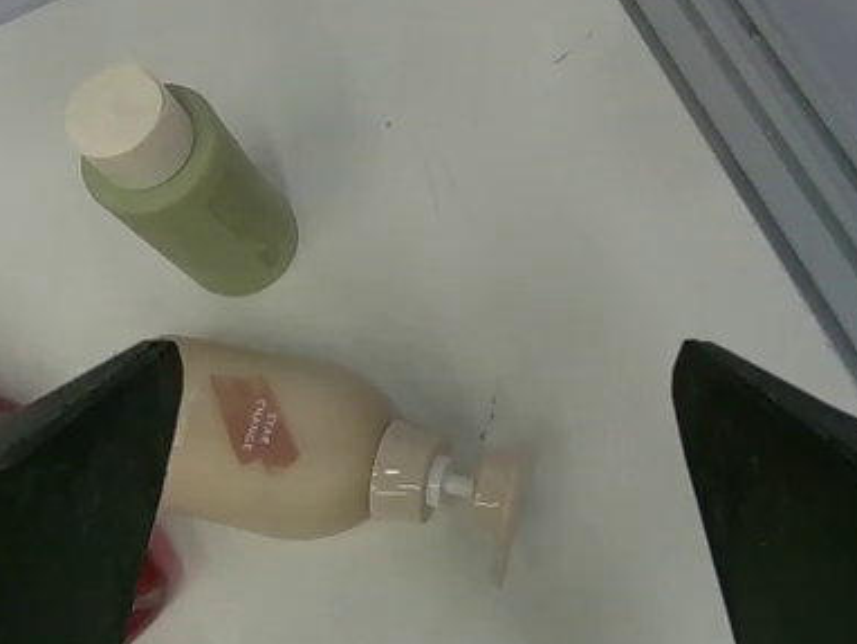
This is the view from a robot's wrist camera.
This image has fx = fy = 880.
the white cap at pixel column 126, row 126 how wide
~55 mm
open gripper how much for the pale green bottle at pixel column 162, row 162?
~65 mm
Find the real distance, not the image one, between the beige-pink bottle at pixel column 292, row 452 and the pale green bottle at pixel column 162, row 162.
~144 mm
